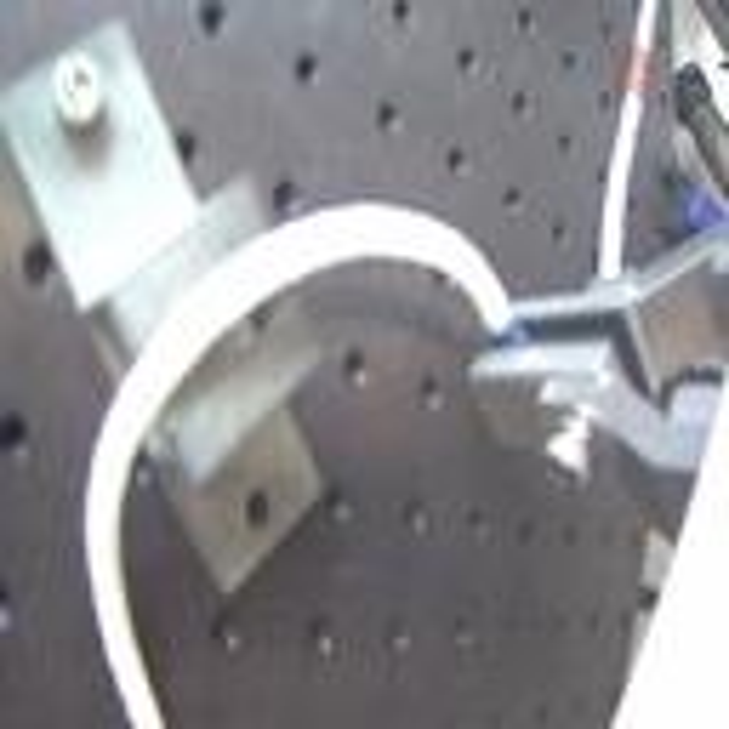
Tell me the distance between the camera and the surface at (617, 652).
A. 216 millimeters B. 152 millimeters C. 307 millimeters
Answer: A
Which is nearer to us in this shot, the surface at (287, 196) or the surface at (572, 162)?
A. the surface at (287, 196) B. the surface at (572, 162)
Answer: A
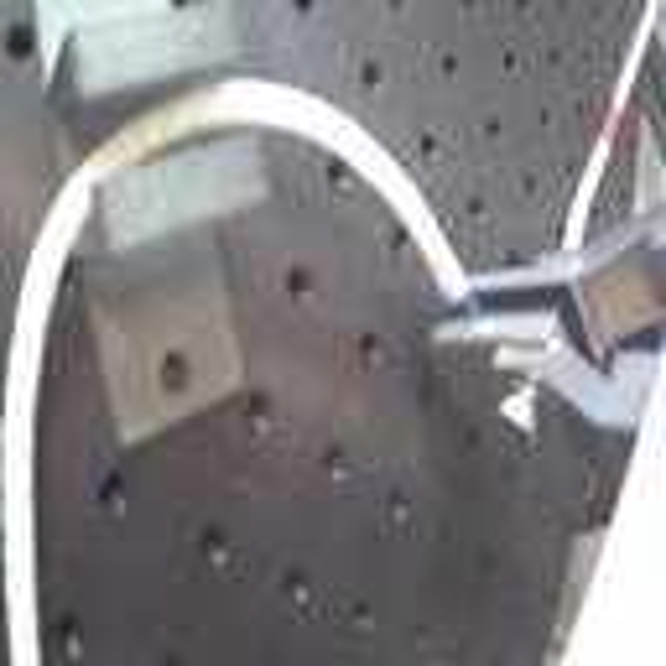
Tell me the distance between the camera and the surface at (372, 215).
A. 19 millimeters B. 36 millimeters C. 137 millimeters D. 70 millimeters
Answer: C
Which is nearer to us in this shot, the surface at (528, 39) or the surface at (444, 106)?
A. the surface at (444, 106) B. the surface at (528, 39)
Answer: A
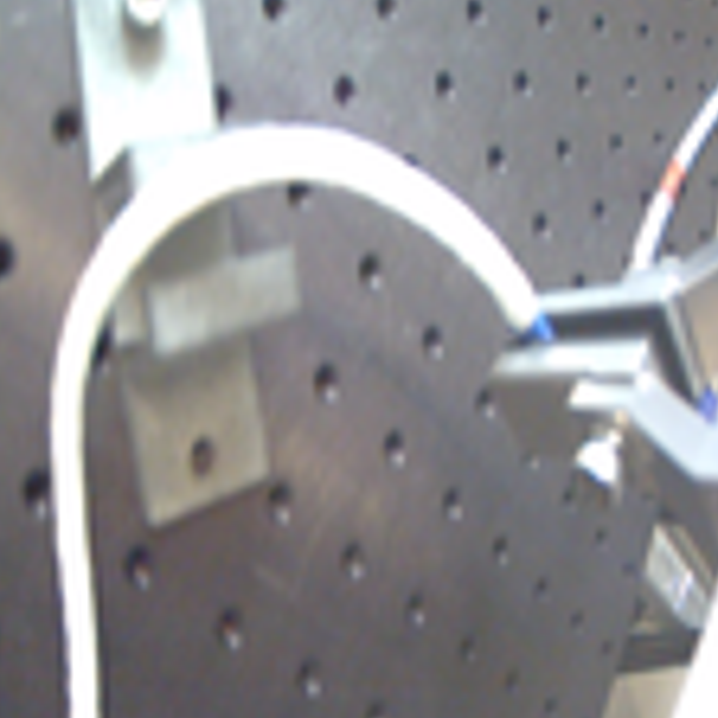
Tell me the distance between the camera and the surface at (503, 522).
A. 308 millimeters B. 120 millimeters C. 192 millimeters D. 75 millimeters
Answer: C
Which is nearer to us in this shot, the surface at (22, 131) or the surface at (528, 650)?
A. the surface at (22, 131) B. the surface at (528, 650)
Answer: A
